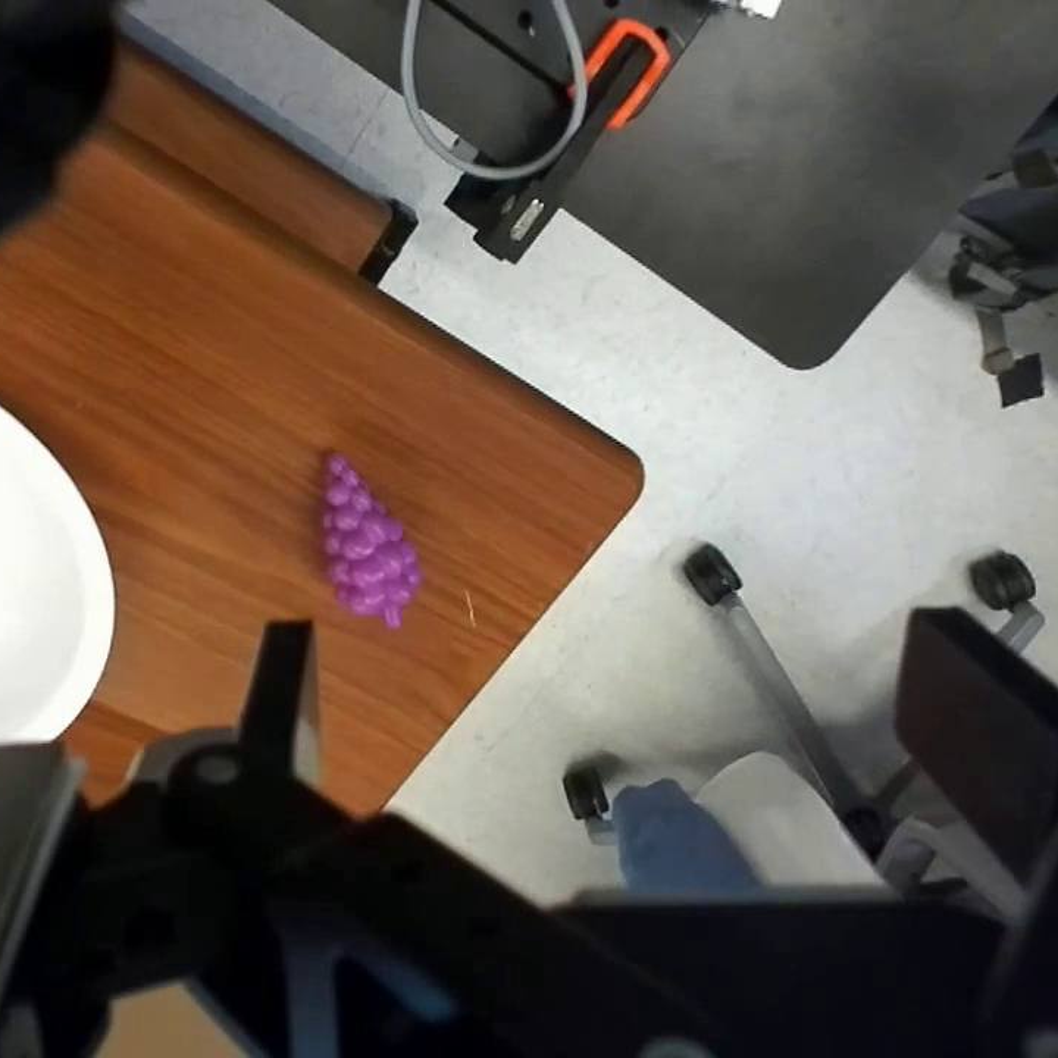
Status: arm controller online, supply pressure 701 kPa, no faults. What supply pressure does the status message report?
701 kPa
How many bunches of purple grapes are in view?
There is one bunch of purple grapes.
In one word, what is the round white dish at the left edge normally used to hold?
Food
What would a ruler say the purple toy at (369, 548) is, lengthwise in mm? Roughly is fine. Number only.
67
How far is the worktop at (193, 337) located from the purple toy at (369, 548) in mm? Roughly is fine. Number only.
118
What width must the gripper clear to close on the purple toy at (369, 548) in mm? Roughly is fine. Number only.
37
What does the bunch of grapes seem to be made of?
It seems to be made of plastic.
